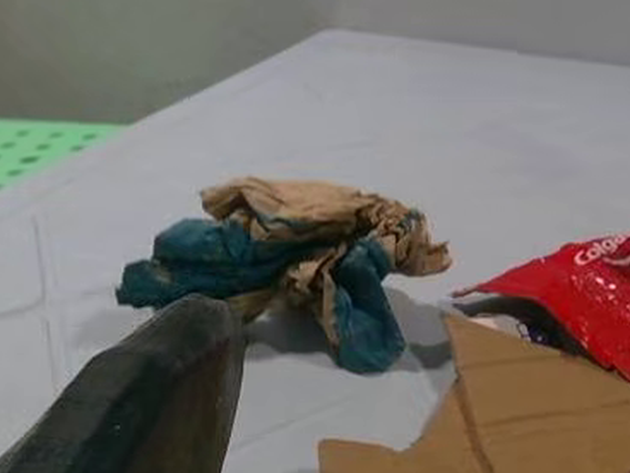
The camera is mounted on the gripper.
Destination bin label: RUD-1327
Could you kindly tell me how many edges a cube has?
Twelve edges
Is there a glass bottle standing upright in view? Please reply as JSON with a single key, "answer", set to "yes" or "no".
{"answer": "no"}
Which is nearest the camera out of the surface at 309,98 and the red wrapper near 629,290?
the red wrapper near 629,290
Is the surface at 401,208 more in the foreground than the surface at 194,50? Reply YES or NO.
YES
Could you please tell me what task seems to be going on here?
Picking up or sorting waste
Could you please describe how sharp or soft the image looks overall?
Somewhat soft and low-resolution
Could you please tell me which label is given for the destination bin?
The destination bin label is RUD-1327.
